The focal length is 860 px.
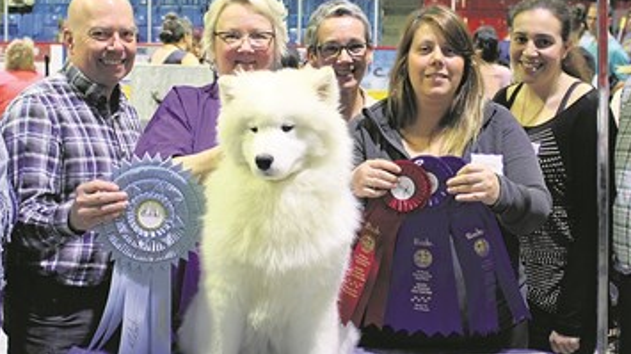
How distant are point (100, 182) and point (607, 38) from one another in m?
1.25

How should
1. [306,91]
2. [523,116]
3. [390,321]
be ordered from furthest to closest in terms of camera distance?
1. [523,116]
2. [390,321]
3. [306,91]

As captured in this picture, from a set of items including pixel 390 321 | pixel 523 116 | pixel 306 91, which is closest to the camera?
pixel 306 91

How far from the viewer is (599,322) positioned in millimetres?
2182

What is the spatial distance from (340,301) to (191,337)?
1.30 feet

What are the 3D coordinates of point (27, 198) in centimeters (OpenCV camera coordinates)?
(-74, 6, 221)

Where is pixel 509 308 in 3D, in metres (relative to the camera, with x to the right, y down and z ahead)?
(0.52, 0.35, 2.35)

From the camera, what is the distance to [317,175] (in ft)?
6.30

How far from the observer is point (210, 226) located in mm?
1936

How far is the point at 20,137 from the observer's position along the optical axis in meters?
2.25

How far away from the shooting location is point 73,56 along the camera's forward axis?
2.37 metres

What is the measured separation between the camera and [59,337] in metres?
2.35

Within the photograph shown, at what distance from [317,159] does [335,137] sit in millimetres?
64

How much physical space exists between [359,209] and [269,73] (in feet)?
1.30

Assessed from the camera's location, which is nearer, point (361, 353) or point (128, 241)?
point (128, 241)

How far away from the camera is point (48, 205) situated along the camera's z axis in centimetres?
219

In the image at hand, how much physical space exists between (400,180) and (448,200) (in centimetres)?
13

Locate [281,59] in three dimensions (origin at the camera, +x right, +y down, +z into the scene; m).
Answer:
(-0.10, -0.35, 2.56)

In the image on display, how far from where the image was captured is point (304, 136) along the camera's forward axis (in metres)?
1.89

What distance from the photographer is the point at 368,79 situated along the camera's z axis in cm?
1126

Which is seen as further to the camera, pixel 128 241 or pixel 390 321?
pixel 390 321

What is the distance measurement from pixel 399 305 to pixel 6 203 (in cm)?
103

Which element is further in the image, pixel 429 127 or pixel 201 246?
pixel 429 127
